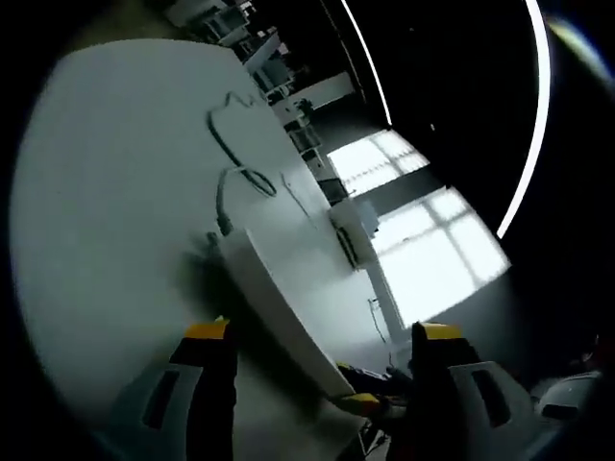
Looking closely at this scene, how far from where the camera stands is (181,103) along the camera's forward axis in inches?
6.79

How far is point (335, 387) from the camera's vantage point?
0.169m

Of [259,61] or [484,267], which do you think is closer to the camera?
[259,61]

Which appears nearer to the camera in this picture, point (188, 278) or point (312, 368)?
point (188, 278)

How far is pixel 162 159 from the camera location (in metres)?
0.131

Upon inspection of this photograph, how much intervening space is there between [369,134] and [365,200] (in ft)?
6.989

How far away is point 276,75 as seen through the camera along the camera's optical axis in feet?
7.064

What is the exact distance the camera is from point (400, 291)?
247.2 centimetres

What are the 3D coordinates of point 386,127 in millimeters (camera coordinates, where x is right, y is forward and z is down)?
(1637, 4362, -2578)

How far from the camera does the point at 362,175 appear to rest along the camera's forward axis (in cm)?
382.5

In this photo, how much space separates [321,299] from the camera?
0.390 metres

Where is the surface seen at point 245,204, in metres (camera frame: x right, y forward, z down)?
(-0.104, 0.263, -0.037)

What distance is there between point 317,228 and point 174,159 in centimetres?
55.4

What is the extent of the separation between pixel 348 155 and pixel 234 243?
4598 mm

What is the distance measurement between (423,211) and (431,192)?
41.7cm

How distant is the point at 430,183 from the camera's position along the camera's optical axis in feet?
10.021

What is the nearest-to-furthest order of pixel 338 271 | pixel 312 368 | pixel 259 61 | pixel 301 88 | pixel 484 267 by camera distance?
pixel 312 368, pixel 338 271, pixel 259 61, pixel 484 267, pixel 301 88

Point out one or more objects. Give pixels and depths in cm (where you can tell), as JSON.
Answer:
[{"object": "cable", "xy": [221, 190]}, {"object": "power strip", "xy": [279, 303], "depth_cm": 13.7}]
